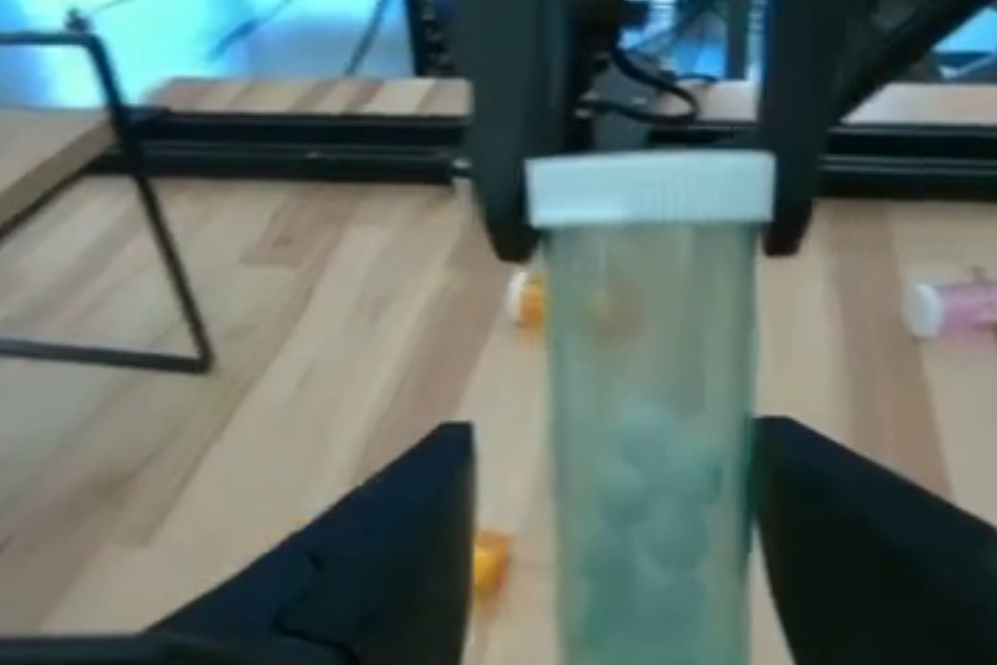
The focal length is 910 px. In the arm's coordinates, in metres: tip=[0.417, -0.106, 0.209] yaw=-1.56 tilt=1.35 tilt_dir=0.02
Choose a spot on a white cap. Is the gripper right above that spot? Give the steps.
White cap: pixel (641, 186)
Spot straight below the gripper: (613, 462)
Gap right in the image ≈ 0.002 m
Gap up in the image ≈ 0.000 m
Image right, in the arm's axes = (cos(yaw), sin(yaw)) = (cos(-1.56), sin(-1.56)) = (0.011, -1.000)
Image up, in the arm's axes = (-sin(yaw), cos(yaw)) = (1.000, 0.011)
Move = gap right × image right + gap up × image up = 0.002 × (0.011, -1.000) + 0.000 × (1.000, 0.011) = (0.000, -0.002) m
New position = tip + move = (0.417, -0.106) + (0.000, -0.002) = (0.417, -0.108) m
Distance to move = √(0.000² + (-0.002)²) = 0.002 m
Lined up (within 0.02 m)? 0.002 < 0.02, so yes
